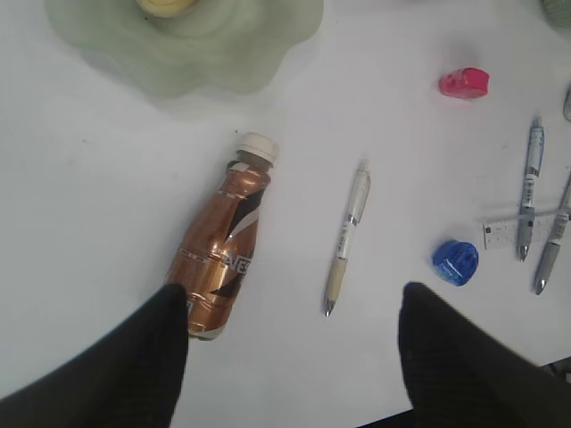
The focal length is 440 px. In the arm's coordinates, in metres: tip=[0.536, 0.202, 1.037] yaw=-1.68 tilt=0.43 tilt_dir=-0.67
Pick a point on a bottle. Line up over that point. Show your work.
Bottle: pixel (212, 259)
Going straight down, the gripper lands at: (222, 240)
Gap right in the picture ≈ -0.007 m
Gap up in the picture ≈ -0.014 m
Picture right, in the arm's axes = (cos(yaw), sin(yaw)) = (cos(-1.68), sin(-1.68)) = (-0.109, -0.994)
Picture up, in the arm's axes = (-sin(yaw), cos(yaw)) = (0.994, -0.109)
Move = gap right * picture right + gap up * picture up = -0.007 * (-0.109, -0.994) + (-0.014) * (0.994, -0.109) = (-0.013, 0.008) m
New position = tip + move = (0.536, 0.202) + (-0.013, 0.008) = (0.523, 0.210) m
Distance to move = sqrt((-0.013)^2 + 0.008^2) = 0.015 m
Lined up already (within 0.02 m)? 0.015 < 0.02, so yes
